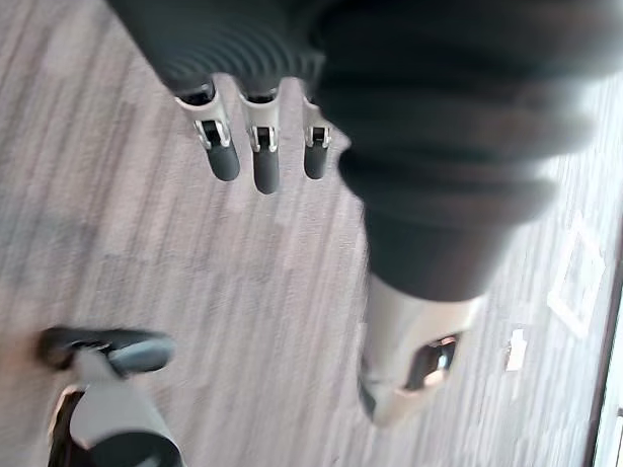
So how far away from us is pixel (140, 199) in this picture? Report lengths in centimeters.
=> It's 51.8 centimeters away.
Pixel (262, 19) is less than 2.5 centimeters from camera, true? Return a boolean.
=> false
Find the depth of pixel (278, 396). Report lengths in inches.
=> Somewhere near 27.5 inches.
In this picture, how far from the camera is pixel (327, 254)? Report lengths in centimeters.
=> The camera is 74.1 centimeters from pixel (327, 254).
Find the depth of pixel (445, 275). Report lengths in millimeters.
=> That's 63 millimeters.
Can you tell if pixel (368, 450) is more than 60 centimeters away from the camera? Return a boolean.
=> true
